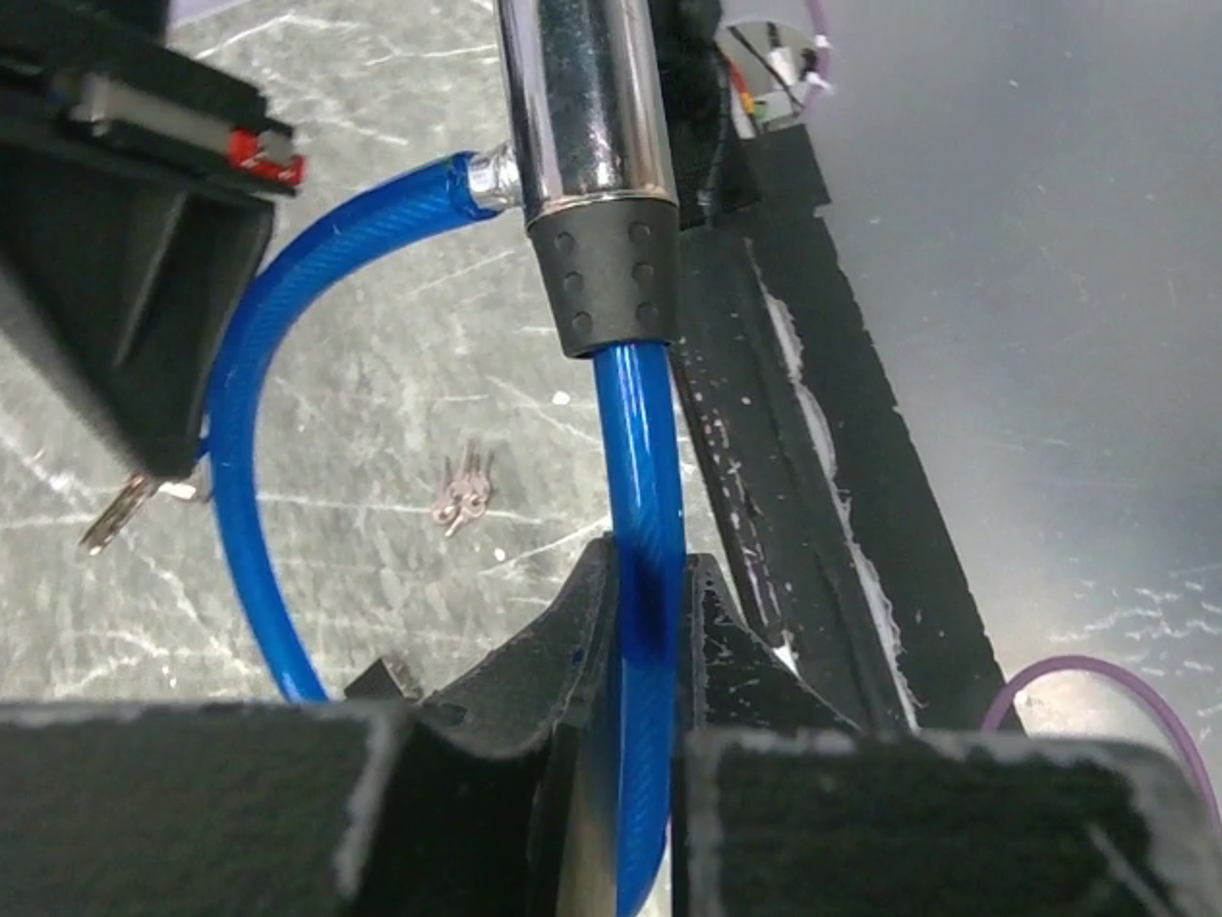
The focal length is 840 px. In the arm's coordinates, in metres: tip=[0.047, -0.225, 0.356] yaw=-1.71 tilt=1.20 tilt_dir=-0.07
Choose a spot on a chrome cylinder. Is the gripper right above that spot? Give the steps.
Chrome cylinder: at (577, 43)
Going straight down, the gripper lands at: (663, 567)
Error right in the picture ≈ -0.005 m
Error up in the picture ≈ 0.069 m
Picture right, in the arm's axes = (cos(yaw), sin(yaw)) = (cos(-1.71), sin(-1.71)) = (-0.139, -0.990)
Picture up, in the arm's axes = (-sin(yaw), cos(yaw)) = (0.990, -0.139)
Move = error right * picture right + error up * picture up = -0.005 * (-0.139, -0.990) + 0.069 * (0.990, -0.139) = (0.069, -0.005) m
New position = tip + move = (0.047, -0.225) + (0.069, -0.005) = (0.116, -0.230) m
Length of the move = sqrt(0.069^2 + (-0.005)^2) = 0.069 m
Lined up (within 0.02 m)? 0.069 >= 0.02, so no
